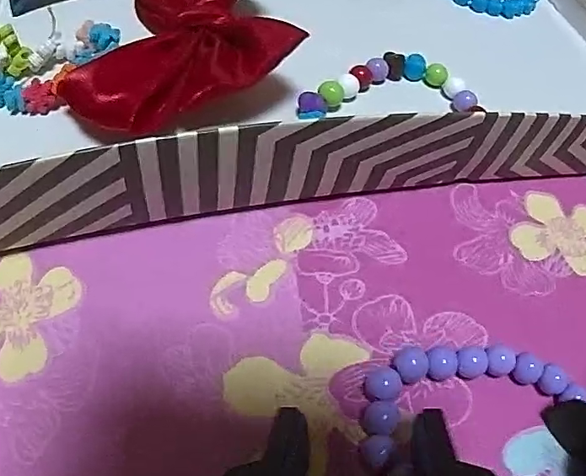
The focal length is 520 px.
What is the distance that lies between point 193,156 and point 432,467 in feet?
0.302

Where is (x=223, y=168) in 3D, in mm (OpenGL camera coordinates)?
(-19, 19, -137)

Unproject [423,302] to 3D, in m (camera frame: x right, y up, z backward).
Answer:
(0.039, -0.019, -0.149)

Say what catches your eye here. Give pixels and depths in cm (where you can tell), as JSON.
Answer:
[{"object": "pink flowered bedspread", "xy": [25, 401], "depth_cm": 12.1}, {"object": "purple bead bracelet", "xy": [468, 418]}, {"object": "striped tray", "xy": [278, 173], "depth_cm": 14.5}]

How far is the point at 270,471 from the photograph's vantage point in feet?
0.299

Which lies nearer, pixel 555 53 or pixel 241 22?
pixel 241 22

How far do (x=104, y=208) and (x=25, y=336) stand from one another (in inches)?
1.67

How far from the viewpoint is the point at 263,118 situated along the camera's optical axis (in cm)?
18.1

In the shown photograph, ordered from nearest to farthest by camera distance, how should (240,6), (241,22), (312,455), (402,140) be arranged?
(312,455) → (402,140) → (241,22) → (240,6)

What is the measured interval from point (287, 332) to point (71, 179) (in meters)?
0.071

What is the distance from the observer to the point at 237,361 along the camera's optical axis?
0.441 feet

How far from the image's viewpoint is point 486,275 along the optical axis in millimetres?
157

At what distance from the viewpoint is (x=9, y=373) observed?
0.125 metres

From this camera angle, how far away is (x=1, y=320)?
0.133 metres

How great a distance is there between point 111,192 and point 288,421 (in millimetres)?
75

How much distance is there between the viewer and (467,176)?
171 mm

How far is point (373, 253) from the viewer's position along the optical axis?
0.157m

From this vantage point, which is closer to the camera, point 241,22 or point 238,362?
point 238,362
